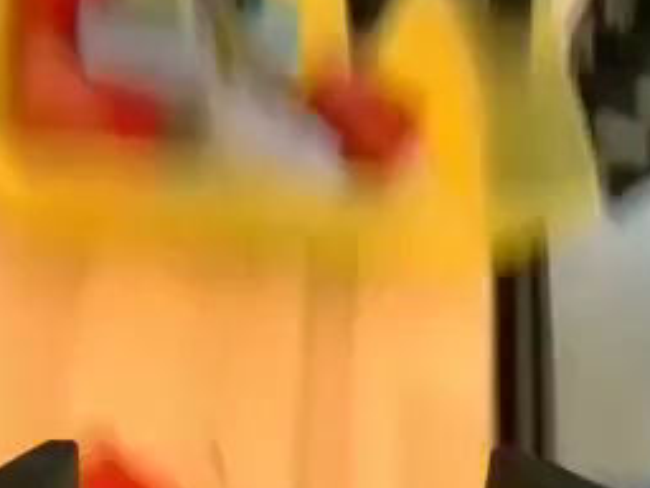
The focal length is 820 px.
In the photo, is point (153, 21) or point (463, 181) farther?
point (463, 181)

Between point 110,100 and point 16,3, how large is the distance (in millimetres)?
54

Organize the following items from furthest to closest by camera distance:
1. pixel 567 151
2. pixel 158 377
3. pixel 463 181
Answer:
pixel 463 181 > pixel 567 151 > pixel 158 377

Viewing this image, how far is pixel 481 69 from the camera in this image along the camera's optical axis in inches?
18.99

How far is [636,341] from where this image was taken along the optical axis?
1.751 metres

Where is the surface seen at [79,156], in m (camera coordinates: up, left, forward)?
(0.034, 0.096, 0.315)

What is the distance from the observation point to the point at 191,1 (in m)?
0.380

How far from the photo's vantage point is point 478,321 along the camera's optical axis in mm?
402

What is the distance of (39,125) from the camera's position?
311 millimetres

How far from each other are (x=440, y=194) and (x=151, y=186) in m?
0.176

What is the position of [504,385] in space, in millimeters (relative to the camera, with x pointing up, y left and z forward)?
(-66, -81, 392)

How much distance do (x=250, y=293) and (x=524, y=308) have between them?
13.9 cm

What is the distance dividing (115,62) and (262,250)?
10.1 centimetres

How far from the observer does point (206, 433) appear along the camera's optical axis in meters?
0.322

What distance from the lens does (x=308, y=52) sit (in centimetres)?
43.2

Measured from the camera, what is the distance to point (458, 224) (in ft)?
1.180

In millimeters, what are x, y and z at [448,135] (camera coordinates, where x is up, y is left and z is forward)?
(55, -62, 450)

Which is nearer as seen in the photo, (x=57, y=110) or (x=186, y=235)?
(x=57, y=110)

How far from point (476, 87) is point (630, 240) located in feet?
4.993

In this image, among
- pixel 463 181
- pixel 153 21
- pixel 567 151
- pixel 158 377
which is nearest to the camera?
pixel 158 377

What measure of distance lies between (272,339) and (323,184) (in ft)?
0.227

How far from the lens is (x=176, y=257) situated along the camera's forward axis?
35.3 cm

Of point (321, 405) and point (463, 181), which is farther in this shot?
point (463, 181)
